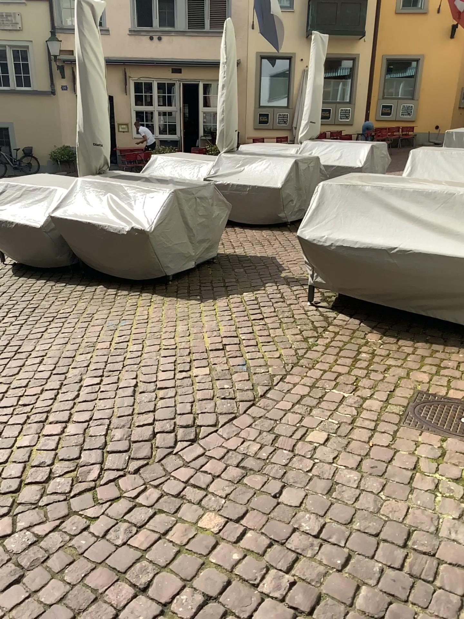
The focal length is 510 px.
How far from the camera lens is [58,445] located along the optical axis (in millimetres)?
2498

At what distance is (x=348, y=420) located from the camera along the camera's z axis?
8.37 ft

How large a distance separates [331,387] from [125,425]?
1.14m

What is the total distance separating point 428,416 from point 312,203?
1.82m

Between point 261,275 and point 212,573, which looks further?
point 261,275

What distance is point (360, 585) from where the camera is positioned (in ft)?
5.50

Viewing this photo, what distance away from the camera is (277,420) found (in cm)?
260

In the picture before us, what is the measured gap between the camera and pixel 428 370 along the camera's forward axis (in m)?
2.99

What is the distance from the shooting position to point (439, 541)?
5.93 ft

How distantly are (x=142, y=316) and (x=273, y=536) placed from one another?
2457 millimetres

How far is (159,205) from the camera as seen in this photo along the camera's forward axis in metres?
4.70

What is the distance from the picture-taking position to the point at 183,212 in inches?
191

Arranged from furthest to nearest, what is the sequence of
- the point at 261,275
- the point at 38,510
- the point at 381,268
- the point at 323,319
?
the point at 261,275 → the point at 323,319 → the point at 381,268 → the point at 38,510

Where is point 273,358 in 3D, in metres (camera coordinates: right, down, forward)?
(0.27, 0.35, 3.26)

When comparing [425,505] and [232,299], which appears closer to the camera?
[425,505]

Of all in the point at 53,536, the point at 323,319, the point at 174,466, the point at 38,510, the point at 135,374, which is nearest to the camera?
the point at 53,536

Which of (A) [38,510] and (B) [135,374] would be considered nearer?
(A) [38,510]

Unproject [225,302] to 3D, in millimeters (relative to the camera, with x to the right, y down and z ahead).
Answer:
(-52, -4, 4238)

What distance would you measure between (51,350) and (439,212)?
2.78 m

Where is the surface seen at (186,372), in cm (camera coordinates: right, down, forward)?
(-27, 42, 312)

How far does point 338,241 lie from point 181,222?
187 centimetres

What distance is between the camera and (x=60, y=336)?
381 centimetres

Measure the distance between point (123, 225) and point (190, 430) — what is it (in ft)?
8.41
